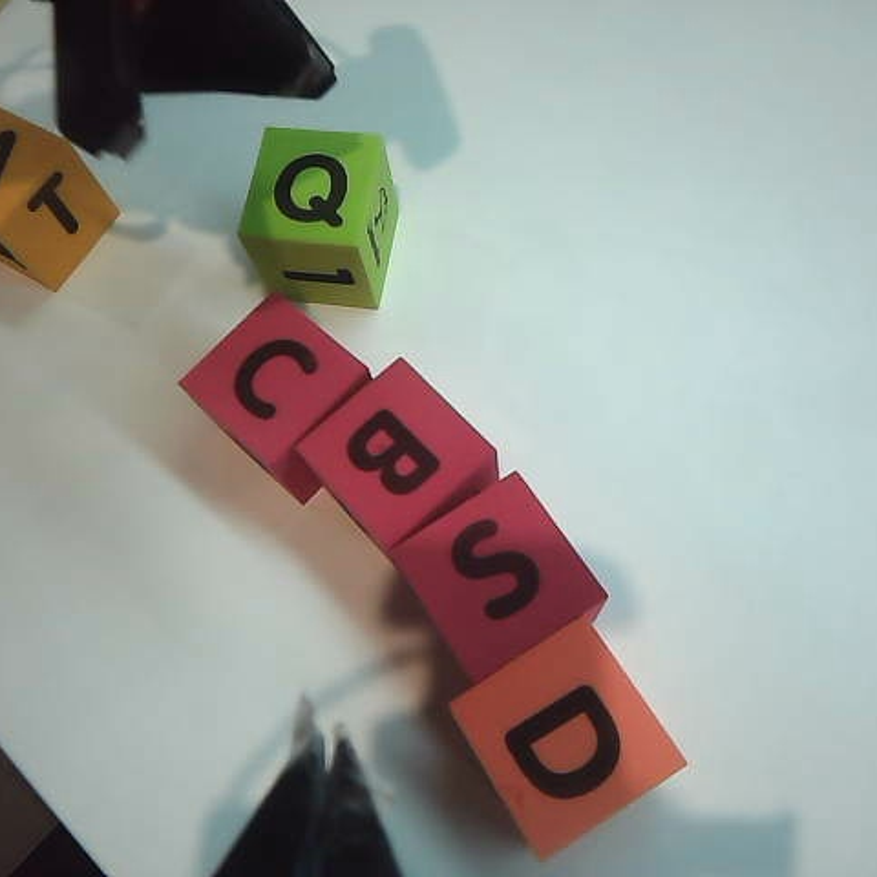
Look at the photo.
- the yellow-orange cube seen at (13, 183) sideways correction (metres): left 0.160
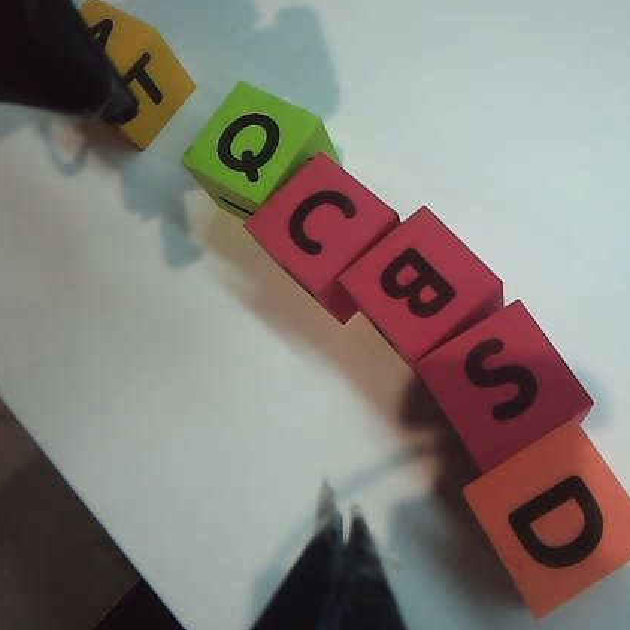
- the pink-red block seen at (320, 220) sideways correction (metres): left 0.034
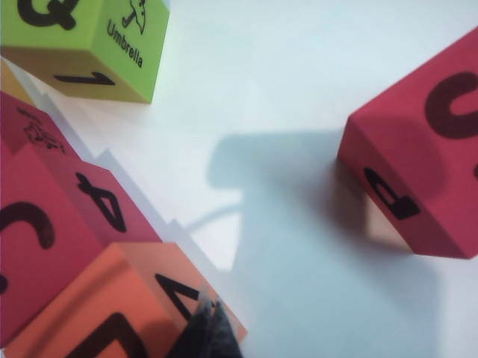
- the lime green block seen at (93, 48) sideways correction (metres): left 0.047
